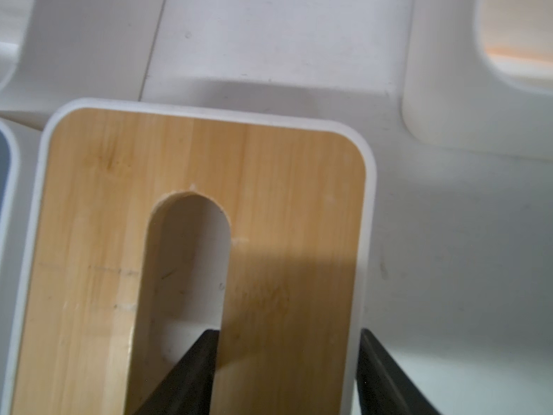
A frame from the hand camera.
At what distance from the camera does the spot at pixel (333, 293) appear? Close to 7.5 centimeters.
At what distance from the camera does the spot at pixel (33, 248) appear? Close to 9.0 centimeters.
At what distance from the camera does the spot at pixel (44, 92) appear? Close to 10.1 centimeters.
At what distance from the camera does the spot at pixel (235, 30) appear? Close to 14.2 centimeters.
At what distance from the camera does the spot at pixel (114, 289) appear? Close to 8.5 centimeters.
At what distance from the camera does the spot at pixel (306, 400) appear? Close to 7.4 centimeters.
